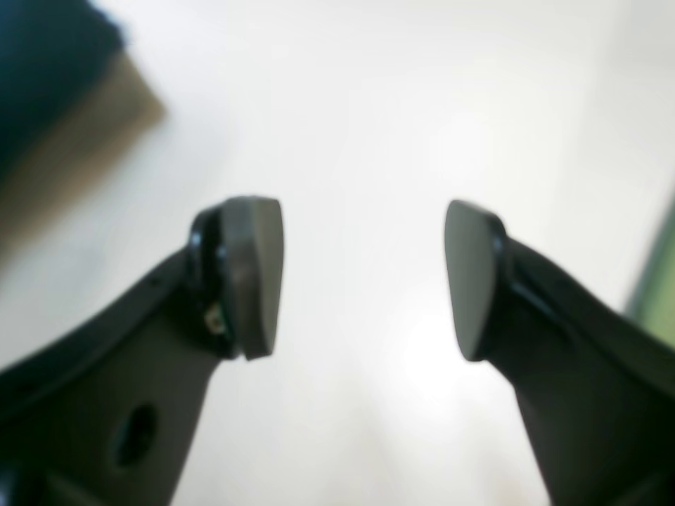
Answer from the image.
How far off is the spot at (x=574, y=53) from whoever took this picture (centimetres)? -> 24.3
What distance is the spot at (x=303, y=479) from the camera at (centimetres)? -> 21.7
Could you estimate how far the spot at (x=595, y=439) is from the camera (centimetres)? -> 5.9
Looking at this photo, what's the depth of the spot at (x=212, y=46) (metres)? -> 0.202
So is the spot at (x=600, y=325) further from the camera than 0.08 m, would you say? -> No
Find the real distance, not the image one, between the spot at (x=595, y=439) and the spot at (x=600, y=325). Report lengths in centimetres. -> 1.8
